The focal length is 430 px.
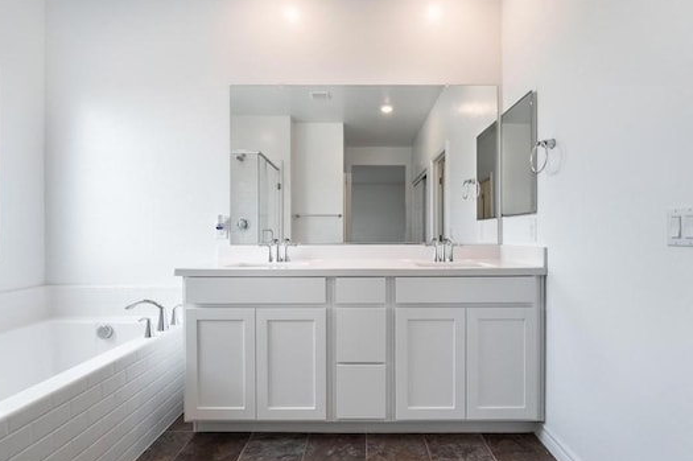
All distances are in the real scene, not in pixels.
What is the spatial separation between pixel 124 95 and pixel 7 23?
0.63 meters

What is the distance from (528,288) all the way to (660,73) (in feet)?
3.44

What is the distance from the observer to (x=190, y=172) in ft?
8.75

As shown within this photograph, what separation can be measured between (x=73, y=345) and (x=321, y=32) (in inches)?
91.6

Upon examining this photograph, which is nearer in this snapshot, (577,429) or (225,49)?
(577,429)

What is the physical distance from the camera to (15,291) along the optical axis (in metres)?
2.46

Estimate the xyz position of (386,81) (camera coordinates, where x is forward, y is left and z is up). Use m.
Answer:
(2.62, -0.24, 0.89)

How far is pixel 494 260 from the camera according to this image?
2.52 m

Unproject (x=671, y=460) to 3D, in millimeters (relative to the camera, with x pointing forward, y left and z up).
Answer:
(1133, -907, -641)

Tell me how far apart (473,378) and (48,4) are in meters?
3.22

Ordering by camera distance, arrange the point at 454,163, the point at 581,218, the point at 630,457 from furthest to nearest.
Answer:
1. the point at 454,163
2. the point at 581,218
3. the point at 630,457

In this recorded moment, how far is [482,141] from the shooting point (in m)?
2.59

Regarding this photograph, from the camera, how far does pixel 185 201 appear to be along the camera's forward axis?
2.66 meters

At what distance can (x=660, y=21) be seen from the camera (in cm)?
123

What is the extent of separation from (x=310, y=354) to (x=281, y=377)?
0.17m

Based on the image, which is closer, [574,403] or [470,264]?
[574,403]

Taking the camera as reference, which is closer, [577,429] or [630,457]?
[630,457]

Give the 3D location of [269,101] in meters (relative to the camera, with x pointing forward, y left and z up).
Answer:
(2.65, 0.46, 0.77)

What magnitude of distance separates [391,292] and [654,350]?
1063 mm

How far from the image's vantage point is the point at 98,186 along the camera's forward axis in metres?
2.70

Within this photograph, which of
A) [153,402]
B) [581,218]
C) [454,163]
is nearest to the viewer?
[581,218]

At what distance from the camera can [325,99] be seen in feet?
8.65

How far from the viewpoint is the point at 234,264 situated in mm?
2513
